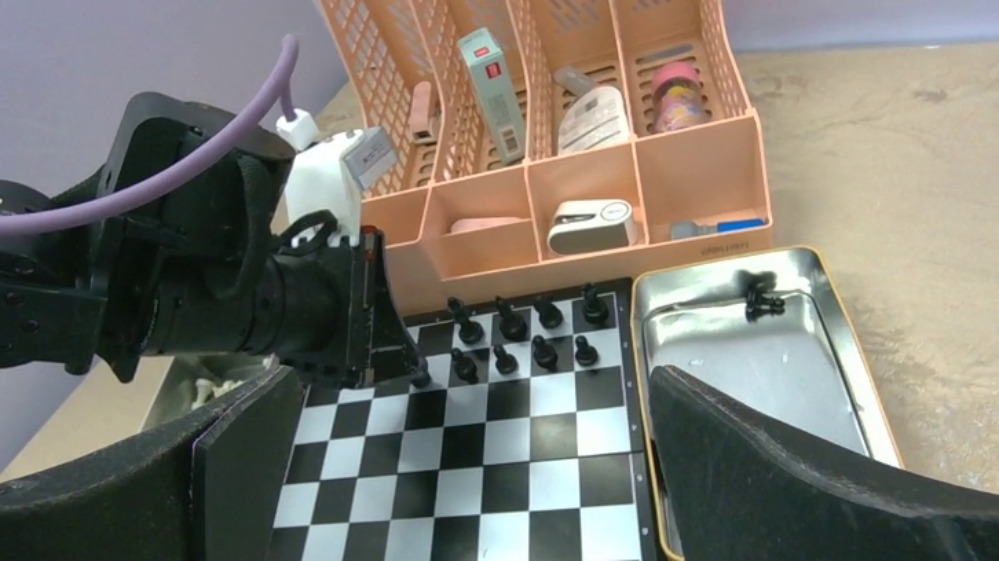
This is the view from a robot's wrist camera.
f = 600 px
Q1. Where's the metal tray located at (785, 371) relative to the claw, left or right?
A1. right

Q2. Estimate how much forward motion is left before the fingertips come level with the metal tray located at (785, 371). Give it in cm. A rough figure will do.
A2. 12

